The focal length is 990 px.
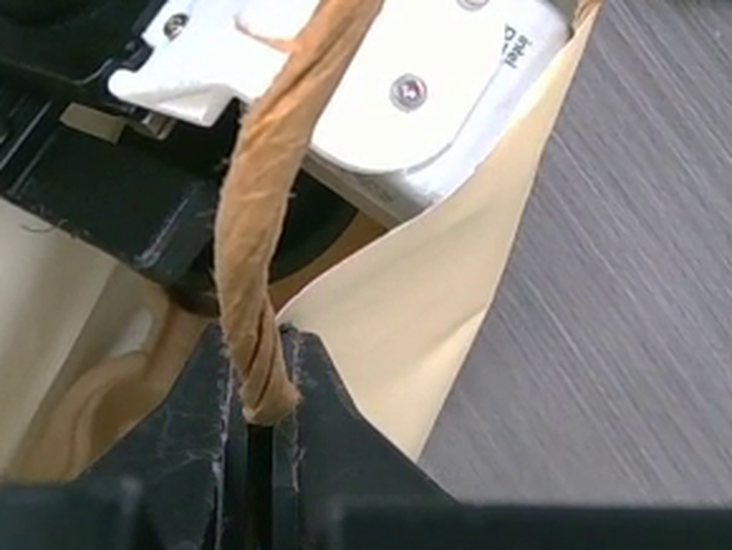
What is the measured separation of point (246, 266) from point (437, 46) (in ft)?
0.248

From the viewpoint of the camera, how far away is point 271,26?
176 millimetres

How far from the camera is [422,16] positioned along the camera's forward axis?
156mm

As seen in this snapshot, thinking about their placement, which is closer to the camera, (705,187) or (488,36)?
(488,36)

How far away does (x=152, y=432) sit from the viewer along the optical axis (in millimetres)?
100

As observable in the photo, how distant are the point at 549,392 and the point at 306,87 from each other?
13.87 inches

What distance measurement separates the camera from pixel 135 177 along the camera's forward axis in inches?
7.93

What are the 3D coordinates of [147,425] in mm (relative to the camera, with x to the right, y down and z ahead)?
(-23, 16, 103)

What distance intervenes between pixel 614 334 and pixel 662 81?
0.424ft

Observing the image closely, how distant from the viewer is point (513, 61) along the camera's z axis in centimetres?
15.5

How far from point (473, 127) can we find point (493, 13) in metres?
0.018

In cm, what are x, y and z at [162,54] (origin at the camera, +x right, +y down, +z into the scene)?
(-3.8, -4.2, 18.3)

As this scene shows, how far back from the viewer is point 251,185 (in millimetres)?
88

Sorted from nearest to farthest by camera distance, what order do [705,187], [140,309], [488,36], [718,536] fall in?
[718,536], [488,36], [140,309], [705,187]

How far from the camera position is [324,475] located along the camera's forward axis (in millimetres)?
91

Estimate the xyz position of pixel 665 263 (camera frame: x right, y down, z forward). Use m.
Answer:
(0.131, -0.005, 0.449)

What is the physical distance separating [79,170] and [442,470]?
0.239m

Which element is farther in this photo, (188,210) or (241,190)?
(188,210)

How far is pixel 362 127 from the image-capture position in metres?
0.159

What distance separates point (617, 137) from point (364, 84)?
0.330 meters

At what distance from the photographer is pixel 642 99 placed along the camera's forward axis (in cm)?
47.3

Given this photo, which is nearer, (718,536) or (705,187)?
(718,536)

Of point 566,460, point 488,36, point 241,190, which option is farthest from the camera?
point 566,460
